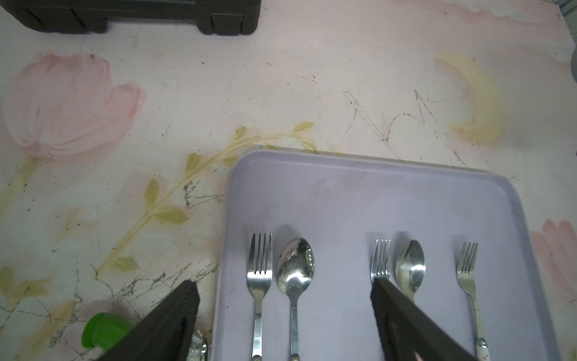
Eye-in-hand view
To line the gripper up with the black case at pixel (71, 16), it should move 0.20m to the left and 0.13m up.
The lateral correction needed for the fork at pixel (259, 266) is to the left.
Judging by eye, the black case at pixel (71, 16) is 0.19m from the camera.
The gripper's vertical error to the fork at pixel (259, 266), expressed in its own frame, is 0.07m down.
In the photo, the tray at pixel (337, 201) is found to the right of the gripper.
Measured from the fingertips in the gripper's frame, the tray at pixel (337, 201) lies 0.06m to the right, 0.04m down and 0.13m forward.
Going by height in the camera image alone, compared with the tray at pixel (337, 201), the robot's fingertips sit lower.
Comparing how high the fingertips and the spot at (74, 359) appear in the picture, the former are higher.
